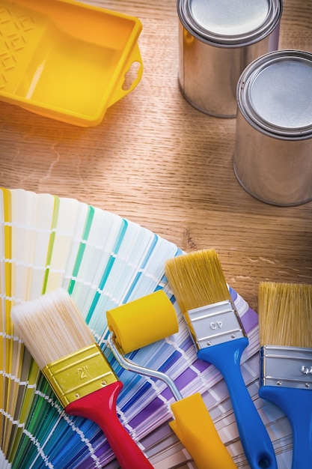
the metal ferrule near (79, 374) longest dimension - 2 inches.
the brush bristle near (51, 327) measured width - 2 inches.
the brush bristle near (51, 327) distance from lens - 31 inches.
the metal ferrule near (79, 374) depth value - 31 inches.
